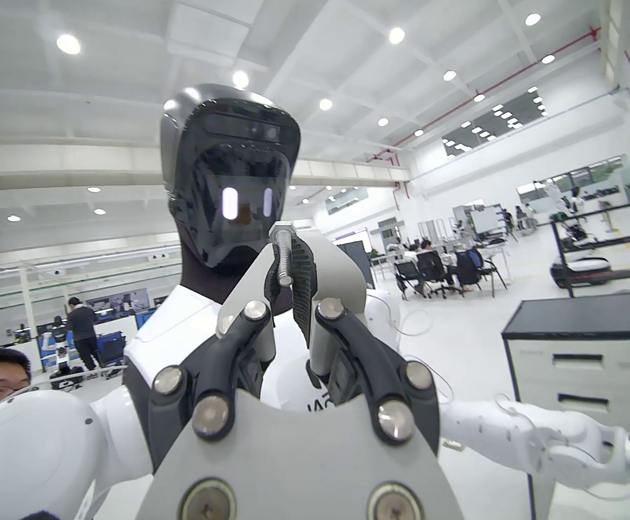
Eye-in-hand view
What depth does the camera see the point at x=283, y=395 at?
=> The depth is 23.9cm.
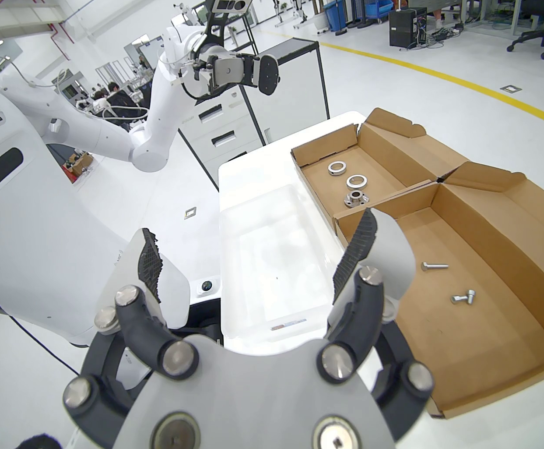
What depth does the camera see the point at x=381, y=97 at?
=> The depth is 219.1cm.
